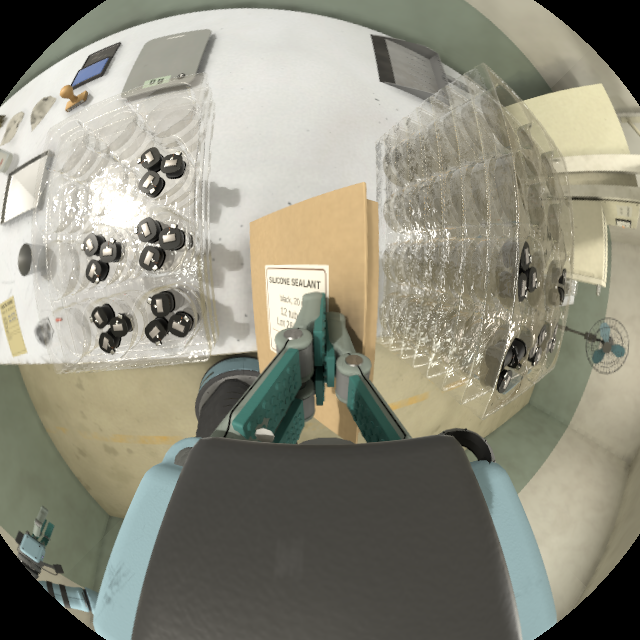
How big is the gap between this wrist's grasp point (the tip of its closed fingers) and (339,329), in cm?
1.4

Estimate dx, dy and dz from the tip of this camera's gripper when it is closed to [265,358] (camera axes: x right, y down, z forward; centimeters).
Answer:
(-6.3, 3.3, 12.0)

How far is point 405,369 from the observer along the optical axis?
5.187ft

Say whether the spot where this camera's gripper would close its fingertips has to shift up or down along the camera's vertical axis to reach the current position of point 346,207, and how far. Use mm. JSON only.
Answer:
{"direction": "up", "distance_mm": 76}

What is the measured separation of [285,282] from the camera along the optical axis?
0.621ft

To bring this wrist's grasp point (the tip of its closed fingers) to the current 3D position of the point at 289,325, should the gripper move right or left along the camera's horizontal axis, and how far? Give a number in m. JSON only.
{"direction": "left", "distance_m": 0.028}

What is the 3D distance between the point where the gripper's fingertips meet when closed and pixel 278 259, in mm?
95

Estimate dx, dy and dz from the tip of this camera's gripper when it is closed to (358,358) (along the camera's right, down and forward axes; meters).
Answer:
(0.014, 0.006, -0.036)

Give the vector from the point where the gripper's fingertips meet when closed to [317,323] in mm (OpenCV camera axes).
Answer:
(-4, -9, -32)

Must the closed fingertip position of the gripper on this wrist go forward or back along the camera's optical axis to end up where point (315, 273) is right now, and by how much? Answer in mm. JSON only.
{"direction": "forward", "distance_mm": 24}

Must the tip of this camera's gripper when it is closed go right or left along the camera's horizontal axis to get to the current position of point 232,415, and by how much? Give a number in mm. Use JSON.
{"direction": "left", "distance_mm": 25}

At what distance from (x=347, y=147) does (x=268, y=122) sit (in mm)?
162

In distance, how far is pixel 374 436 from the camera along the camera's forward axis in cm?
6.9

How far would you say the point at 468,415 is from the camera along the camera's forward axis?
2.121 metres

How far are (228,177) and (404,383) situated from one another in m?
1.675

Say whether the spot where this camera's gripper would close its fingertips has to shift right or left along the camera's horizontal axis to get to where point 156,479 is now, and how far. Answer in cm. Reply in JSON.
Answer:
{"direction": "left", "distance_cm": 3.5}

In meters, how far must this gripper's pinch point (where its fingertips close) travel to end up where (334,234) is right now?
0.063

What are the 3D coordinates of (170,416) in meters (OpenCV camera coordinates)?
(-0.927, 0.598, 1.145)

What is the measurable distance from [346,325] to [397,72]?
707mm

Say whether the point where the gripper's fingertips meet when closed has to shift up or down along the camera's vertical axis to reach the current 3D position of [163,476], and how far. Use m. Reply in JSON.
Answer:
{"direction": "down", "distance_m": 0.021}
